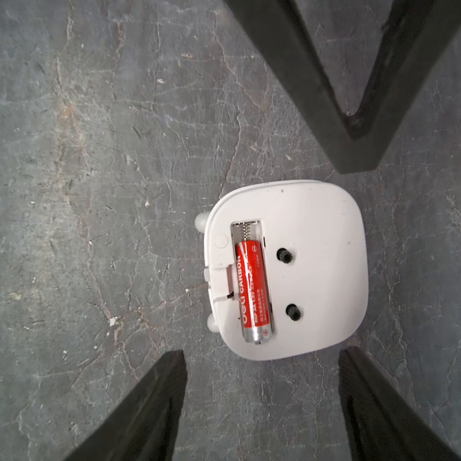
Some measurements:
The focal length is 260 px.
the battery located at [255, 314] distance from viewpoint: 0.137 m
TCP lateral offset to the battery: Left: 0.004 m
